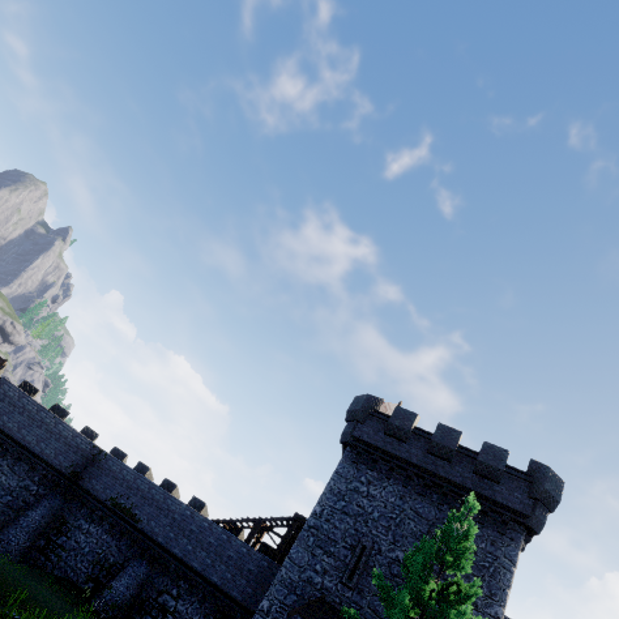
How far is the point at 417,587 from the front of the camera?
452 inches

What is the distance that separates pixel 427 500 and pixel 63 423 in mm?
24922

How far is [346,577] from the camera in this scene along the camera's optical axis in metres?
19.1

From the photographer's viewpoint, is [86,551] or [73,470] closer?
[86,551]

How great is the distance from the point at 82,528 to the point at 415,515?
2129 centimetres

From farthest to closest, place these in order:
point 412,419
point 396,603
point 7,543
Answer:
1. point 7,543
2. point 412,419
3. point 396,603

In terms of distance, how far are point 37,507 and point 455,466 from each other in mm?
26433

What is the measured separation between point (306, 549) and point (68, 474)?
1831 cm

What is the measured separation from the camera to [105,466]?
94.8ft

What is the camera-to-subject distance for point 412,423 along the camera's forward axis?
2320 centimetres

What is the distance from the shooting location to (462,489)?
20.8 metres

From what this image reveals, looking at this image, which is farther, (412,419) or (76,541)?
(76,541)

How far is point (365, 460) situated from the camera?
23.2 meters

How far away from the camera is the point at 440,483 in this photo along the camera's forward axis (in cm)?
2120

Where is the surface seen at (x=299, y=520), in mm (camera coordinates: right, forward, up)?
(-535, 24732, -13025)

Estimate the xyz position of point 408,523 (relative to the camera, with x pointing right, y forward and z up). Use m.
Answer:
(5.08, 20.49, -10.99)

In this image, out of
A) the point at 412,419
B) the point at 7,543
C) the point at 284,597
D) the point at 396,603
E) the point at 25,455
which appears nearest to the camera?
the point at 396,603

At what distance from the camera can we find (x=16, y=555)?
25.1 m

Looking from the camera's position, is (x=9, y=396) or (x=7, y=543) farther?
(x=9, y=396)

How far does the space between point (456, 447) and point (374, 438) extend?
450 cm

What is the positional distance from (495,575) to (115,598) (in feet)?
65.7

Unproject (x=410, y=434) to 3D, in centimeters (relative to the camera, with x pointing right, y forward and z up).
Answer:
(585, 2331, -726)

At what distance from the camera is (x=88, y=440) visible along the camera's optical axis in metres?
29.7
